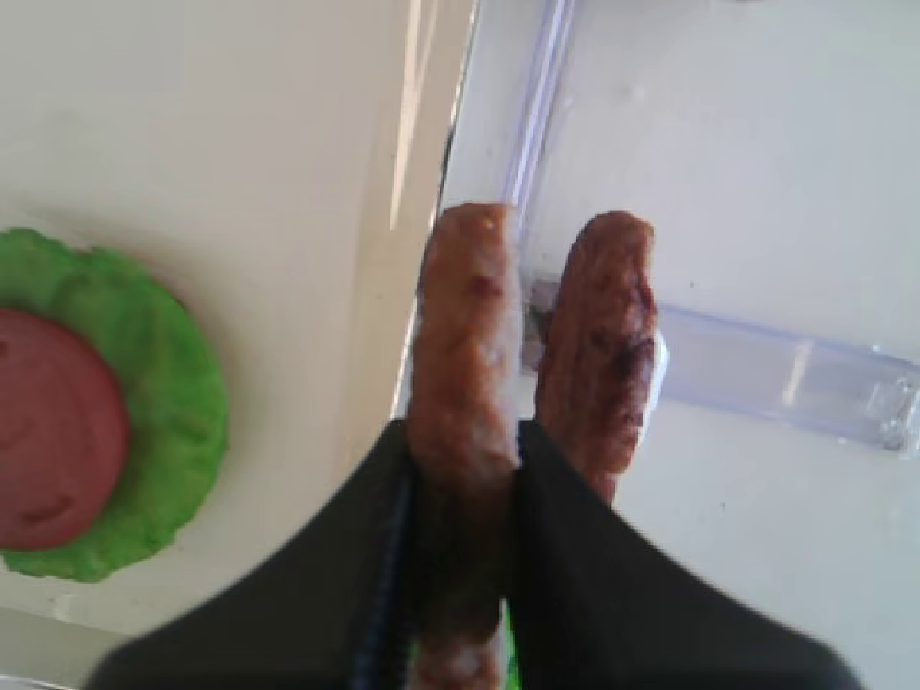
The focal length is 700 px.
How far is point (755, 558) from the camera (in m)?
0.276
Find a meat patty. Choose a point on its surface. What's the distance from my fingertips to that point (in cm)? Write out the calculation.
Where the fingertips would meet: at (461, 467), depth ≈ 12.2 cm
Meat patty: at (462, 420), depth ≈ 9.7 cm
Forward = object depth - fingertip depth = 9.7 - 12.2 = -2.5 cm
Right of the fingertips ≈ 0.0 cm
Down from the fingertips ≈ -1.2 cm
Straight-line distance = √(forward² + right² + down²) = √((-2.5)² + 0.0² + (-1.2)²) = 2.8 cm
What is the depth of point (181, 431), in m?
0.243
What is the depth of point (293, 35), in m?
0.229
